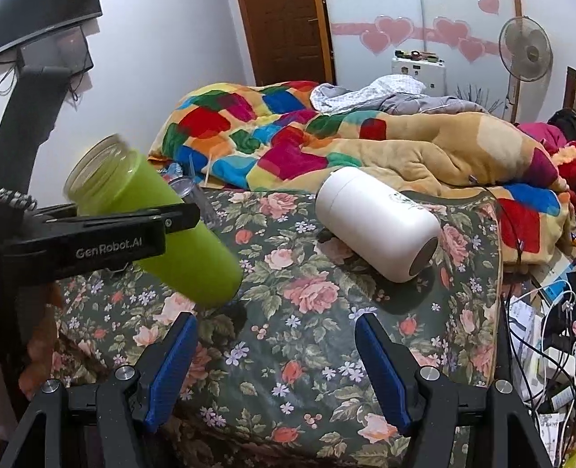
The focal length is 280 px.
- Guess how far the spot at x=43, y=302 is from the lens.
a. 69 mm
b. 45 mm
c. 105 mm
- c
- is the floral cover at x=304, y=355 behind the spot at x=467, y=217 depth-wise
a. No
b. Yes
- a
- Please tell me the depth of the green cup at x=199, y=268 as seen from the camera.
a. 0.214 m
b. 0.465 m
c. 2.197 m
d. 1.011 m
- a
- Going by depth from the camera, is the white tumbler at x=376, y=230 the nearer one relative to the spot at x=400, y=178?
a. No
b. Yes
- b
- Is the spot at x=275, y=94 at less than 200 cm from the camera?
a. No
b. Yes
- b
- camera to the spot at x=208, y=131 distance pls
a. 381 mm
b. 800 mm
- b
